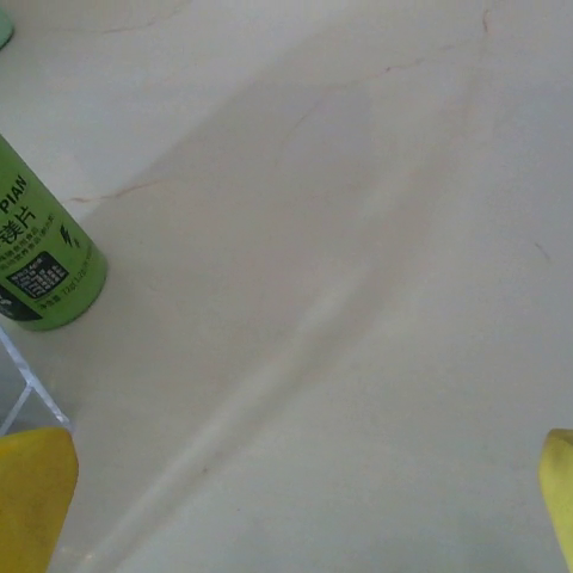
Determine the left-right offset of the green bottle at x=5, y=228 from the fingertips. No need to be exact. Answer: 11 cm to the left.
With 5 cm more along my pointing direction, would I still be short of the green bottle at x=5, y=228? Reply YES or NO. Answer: YES.
